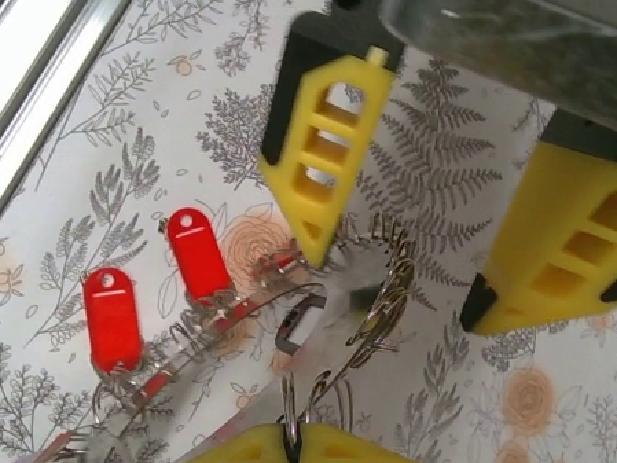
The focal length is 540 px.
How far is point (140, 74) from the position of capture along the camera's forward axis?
0.260 m

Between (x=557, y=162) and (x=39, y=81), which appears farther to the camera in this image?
(x=39, y=81)

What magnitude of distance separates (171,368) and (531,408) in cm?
22.3

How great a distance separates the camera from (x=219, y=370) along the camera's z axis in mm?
260

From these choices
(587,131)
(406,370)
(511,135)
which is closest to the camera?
(587,131)

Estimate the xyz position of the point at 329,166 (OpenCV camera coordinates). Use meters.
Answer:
(0.005, -0.016, 0.136)

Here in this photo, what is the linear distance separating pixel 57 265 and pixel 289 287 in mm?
111

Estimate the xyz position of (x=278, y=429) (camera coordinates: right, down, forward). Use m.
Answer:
(-0.005, 0.032, 0.086)

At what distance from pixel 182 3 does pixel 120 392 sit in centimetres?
19.3

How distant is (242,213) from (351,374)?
0.341 feet

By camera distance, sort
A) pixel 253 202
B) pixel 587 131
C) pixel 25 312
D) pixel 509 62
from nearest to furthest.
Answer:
pixel 509 62
pixel 587 131
pixel 25 312
pixel 253 202

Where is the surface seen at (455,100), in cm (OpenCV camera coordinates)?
(8.9, -7.9, 33.3)

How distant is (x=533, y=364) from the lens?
1.104ft

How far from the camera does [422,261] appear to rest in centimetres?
31.3

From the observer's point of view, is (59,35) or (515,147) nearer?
(59,35)

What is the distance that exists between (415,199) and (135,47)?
0.172m

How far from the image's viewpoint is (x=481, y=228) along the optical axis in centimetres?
33.1

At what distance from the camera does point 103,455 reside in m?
0.234

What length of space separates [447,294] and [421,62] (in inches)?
5.45

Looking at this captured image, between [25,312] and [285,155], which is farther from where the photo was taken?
[25,312]

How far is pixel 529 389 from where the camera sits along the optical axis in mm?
334

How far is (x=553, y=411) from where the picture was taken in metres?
0.339

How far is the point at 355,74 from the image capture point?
0.122 m
